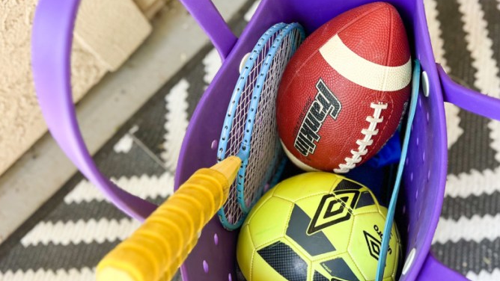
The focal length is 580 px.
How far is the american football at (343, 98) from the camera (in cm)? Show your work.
Edges: (343, 12), (343, 174)
Actual size ≈ 20.8 cm
Size in pixels = 174 - 12 = 162 px
Depth = focal length × actual size / size in pixels = 580 × 20.8 / 162 = 74.5 cm
